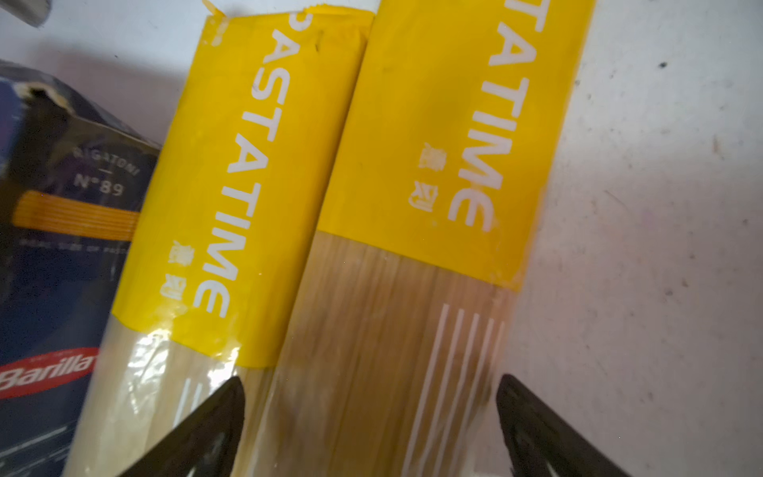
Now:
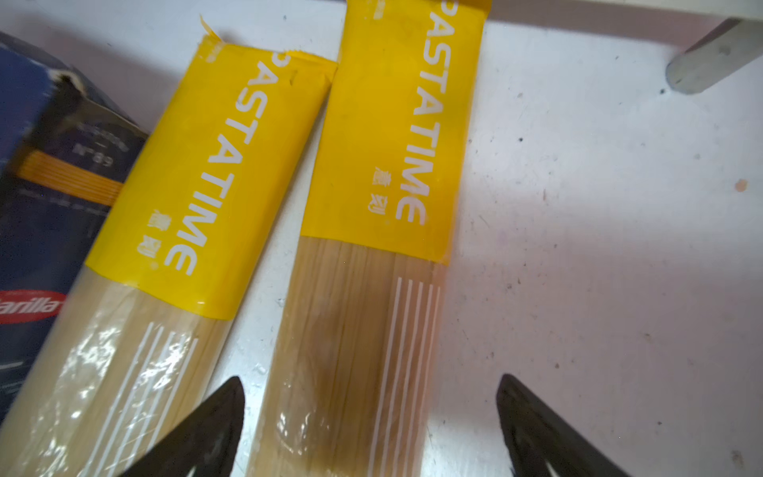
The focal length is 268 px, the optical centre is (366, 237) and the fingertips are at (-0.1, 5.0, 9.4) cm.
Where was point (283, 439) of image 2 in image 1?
out of view
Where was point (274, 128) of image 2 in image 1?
[302, 114]
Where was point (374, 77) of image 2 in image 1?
[429, 14]
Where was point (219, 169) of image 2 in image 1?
[242, 180]
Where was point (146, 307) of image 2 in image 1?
[180, 360]
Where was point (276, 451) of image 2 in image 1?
out of view
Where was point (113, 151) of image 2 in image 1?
[121, 177]
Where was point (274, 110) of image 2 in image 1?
[300, 90]
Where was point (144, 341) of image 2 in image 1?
[183, 402]
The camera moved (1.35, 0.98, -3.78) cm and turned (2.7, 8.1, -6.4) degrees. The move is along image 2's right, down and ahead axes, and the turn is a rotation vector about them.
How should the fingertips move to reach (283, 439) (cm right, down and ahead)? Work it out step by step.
In image 1: out of view, so can't triangulate
Depth by eye: about 11.8 cm
Right of the camera: about -3.6 cm
Down from the camera: about 8.4 cm
From the fingertips = (right, down, depth) - fingertips = (-3.6, 8.4, 11.8) - (-0.1, 5.0, 9.4) = (-3.5, 3.4, 2.4) cm
Between the fingers? no
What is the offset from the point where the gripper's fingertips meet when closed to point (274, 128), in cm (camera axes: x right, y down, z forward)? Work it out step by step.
In image 1: (302, 114)
Lens distortion: small, but non-square pixels can throw off triangulation
Depth by eye: about 14.5 cm
Right of the camera: about -5.0 cm
Down from the camera: about -5.5 cm
From the fingertips = (right, down, depth) - fingertips = (-5.0, -5.5, 14.5) - (-0.1, 5.0, 9.4) = (-4.9, -10.5, 5.1) cm
Between the fingers? no
